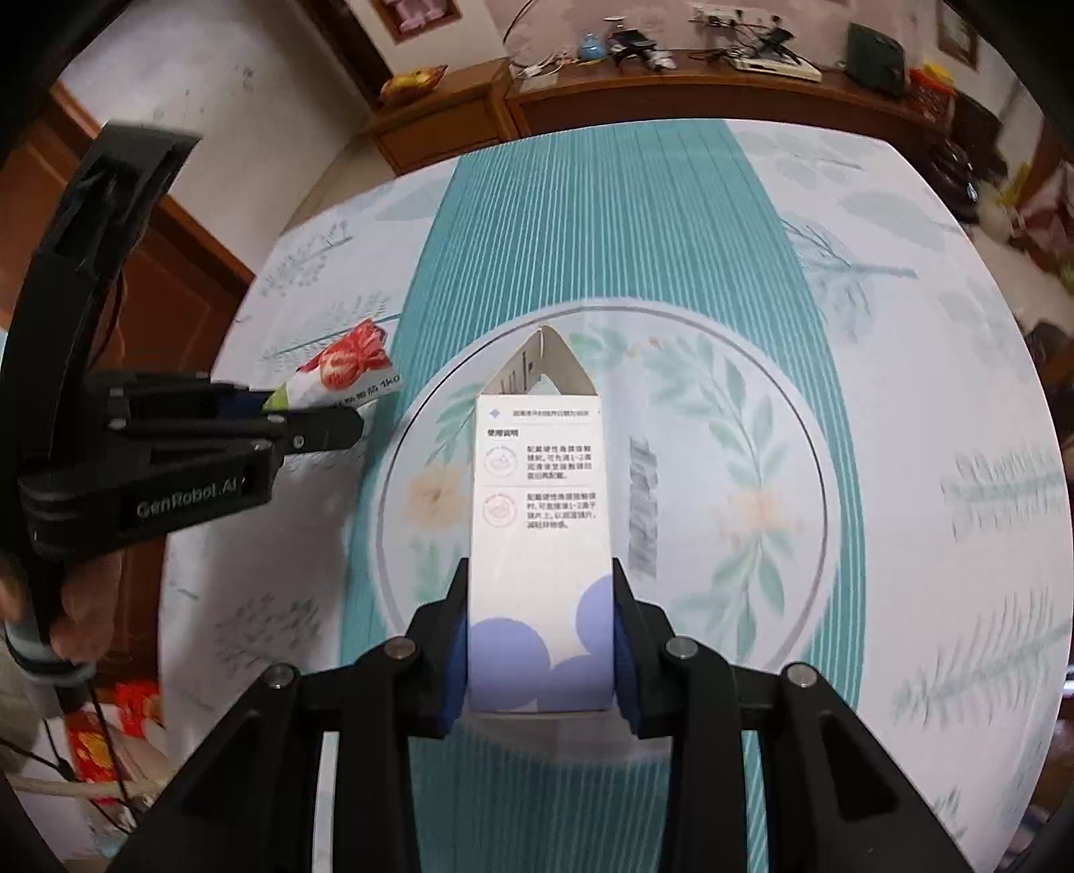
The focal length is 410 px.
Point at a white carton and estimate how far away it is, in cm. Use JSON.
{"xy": [538, 650], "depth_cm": 8.8}
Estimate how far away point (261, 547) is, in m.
0.20
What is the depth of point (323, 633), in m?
0.17
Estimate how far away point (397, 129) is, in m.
0.96
